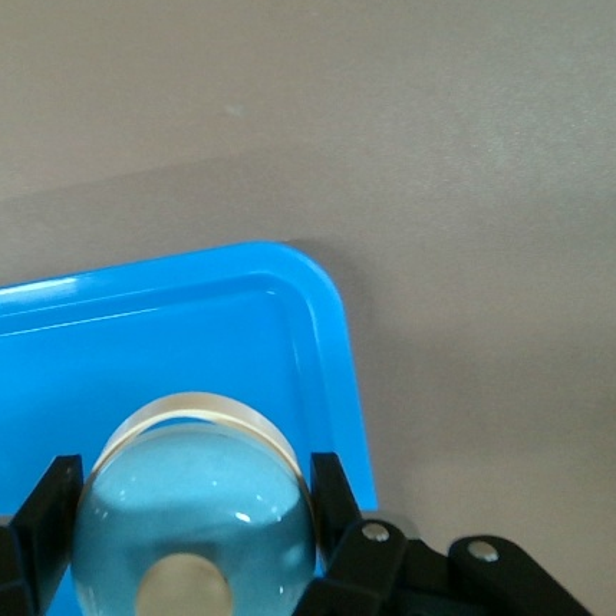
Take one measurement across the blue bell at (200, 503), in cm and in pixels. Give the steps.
Real span: about 5.3 cm
Opposite edges: (79, 503), (310, 503)
Apparent span = 310 - 79 = 231 px
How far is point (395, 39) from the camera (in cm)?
25.2
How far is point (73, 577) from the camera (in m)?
0.125
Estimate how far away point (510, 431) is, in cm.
26.2
